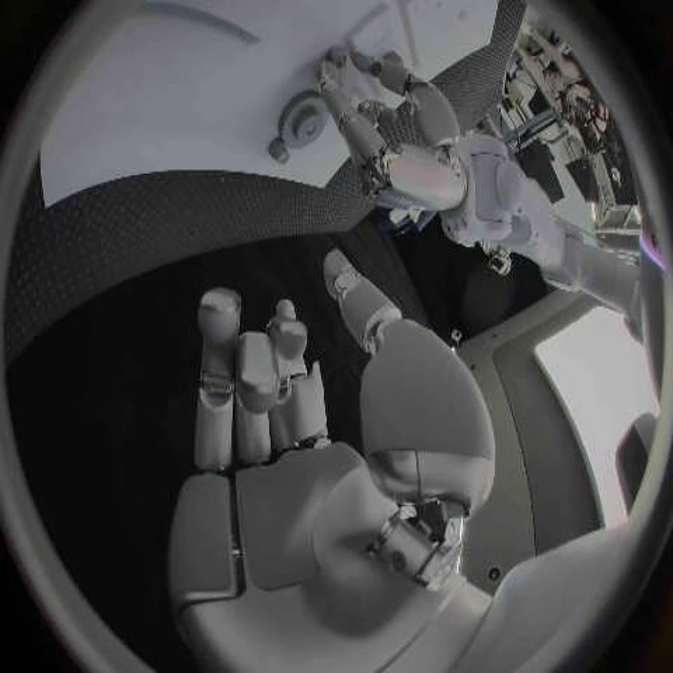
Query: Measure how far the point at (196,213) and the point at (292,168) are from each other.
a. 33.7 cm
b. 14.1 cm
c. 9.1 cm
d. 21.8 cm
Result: b
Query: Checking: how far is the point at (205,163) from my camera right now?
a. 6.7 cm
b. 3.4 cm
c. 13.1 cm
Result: c
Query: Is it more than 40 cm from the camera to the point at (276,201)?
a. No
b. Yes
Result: a
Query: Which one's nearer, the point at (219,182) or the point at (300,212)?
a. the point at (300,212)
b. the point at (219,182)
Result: b
